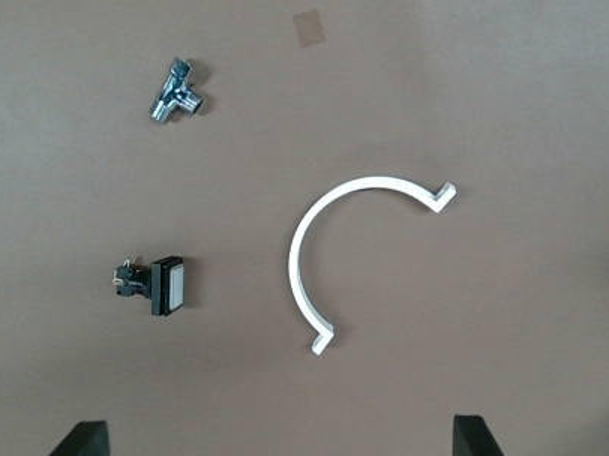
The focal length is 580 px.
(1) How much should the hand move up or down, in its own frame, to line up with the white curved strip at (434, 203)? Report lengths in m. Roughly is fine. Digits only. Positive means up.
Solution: 0.04
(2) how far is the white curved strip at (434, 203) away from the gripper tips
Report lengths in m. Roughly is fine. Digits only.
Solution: 0.37
